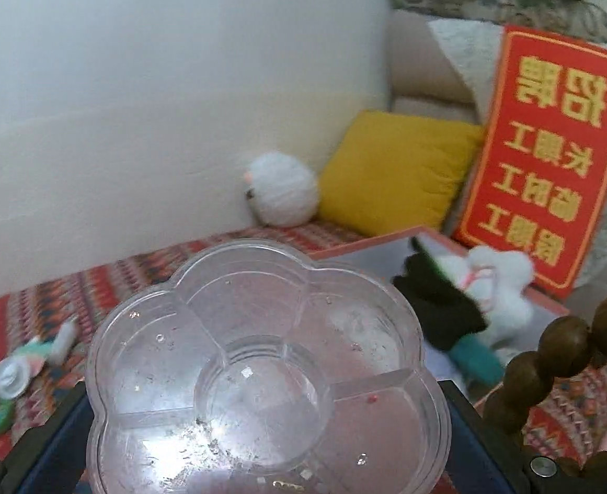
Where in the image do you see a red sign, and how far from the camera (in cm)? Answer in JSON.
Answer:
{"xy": [551, 151], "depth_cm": 65.5}

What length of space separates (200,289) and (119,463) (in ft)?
0.15

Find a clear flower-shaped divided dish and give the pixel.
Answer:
(263, 402)

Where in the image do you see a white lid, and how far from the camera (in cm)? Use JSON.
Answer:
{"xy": [12, 377], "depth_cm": 38.2}

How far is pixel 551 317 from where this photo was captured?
480 mm

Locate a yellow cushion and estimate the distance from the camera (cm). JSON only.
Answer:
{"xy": [393, 172], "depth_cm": 87.9}

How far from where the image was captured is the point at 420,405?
81 millimetres

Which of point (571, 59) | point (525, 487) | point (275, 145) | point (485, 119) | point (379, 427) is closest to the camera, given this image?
point (525, 487)

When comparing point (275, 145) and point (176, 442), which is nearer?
point (176, 442)

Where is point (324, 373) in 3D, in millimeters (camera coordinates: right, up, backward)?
(5, -27, -82)

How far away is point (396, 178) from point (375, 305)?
32.35 inches

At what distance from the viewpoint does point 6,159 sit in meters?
0.56

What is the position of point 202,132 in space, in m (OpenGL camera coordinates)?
(-0.211, 0.246, -0.790)

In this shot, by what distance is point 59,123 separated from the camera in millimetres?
606

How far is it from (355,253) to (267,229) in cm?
35.4

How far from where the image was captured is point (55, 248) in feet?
2.22

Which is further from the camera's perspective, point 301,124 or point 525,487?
point 301,124

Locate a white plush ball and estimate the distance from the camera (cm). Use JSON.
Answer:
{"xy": [282, 188], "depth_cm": 86.6}

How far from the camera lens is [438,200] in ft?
2.71

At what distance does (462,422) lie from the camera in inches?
2.99

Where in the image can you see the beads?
(565,351)

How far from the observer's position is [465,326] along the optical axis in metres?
0.44
